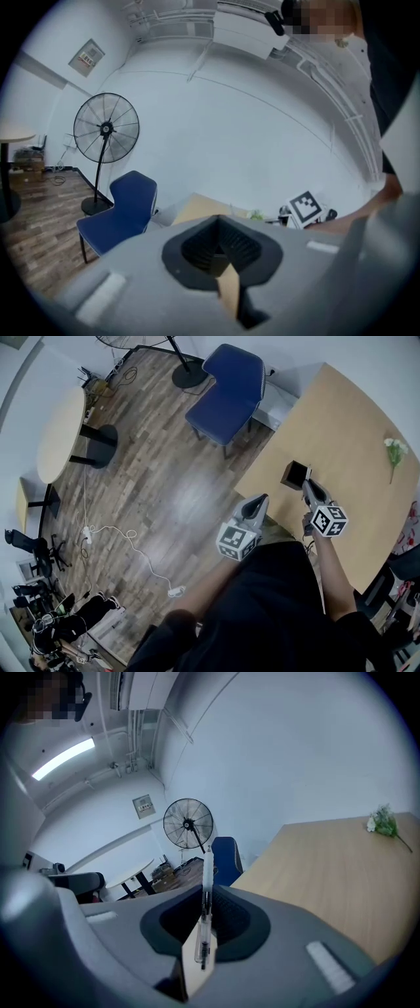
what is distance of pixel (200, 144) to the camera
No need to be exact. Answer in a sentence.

Pixel (200, 144) sits about 1084 millimetres away.

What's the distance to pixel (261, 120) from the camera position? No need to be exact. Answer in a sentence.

Its depth is about 1136 millimetres.

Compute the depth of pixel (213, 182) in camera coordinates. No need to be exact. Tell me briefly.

Somewhere near 1078 millimetres.

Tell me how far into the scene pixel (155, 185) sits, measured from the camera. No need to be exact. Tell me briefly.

Maybe 693 millimetres.

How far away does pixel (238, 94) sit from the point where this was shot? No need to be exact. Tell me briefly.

Close to 1132 millimetres.

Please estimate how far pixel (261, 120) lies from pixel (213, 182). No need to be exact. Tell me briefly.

Straight line: 984 millimetres.

